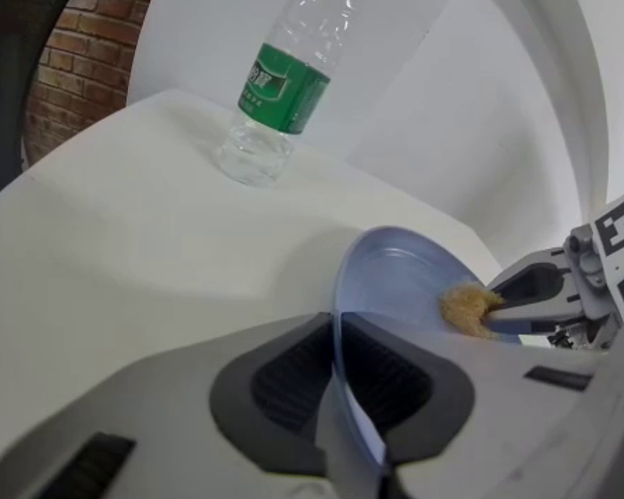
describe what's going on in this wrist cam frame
A gripper with black fingers is holding the rim of a bluish plate over a white table, while a second gripper on the right holds a tan, fuzzy scrubber against it. A clear plastic bottle with a green label stands farther back on the table. There's a white wall behind and a bit of brick at the upper left.

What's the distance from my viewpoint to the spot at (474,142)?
51.3 cm

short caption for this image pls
Two grippers scrubbing a blue plate

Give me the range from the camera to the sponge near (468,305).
18.8 cm

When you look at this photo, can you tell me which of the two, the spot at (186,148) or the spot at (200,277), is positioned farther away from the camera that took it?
The spot at (186,148)

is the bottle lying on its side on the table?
No, it's standing upright on its base.

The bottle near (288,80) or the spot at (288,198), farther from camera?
The spot at (288,198)

